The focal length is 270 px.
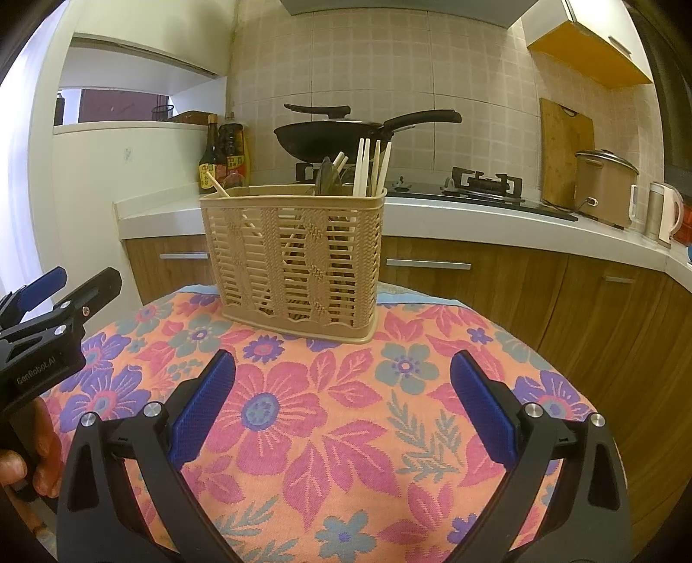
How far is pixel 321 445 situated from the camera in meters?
0.160

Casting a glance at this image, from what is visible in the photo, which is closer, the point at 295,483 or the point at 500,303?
the point at 295,483

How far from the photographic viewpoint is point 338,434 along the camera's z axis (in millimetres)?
169

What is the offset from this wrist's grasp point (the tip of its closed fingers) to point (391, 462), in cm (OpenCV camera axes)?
(3.0, 8.5, 1.7)

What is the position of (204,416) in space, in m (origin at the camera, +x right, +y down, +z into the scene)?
(-0.047, 0.045, 0.071)

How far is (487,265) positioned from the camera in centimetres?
41.0

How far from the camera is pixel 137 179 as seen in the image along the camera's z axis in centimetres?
50.1

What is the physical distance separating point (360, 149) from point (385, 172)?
33 mm

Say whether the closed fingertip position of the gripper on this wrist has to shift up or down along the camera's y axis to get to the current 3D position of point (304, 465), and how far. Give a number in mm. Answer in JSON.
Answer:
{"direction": "down", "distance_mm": 86}

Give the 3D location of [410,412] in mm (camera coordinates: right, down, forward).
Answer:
(51, 102, 185)

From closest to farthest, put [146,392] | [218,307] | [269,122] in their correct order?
1. [146,392]
2. [218,307]
3. [269,122]

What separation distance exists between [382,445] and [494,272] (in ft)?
1.223

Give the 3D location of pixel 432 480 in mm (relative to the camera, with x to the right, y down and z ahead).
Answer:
(57, 130, 130)

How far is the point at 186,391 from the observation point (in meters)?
0.070

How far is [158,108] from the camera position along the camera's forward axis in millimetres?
598

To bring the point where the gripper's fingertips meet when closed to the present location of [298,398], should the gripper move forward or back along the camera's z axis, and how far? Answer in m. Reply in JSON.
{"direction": "forward", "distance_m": 0.070}

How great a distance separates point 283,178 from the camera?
0.960m

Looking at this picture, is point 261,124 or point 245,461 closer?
point 245,461

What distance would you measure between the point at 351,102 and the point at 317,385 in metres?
0.949

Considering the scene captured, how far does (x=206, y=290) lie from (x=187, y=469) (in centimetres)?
27.6

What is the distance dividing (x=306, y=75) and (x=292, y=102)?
0.413 feet

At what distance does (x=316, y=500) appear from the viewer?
0.399 feet

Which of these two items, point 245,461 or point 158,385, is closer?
point 245,461

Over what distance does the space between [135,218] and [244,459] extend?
1.878 ft

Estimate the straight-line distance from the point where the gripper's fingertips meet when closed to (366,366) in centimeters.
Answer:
11.5

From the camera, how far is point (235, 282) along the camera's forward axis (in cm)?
27.0

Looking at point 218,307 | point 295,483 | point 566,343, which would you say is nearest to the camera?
point 295,483
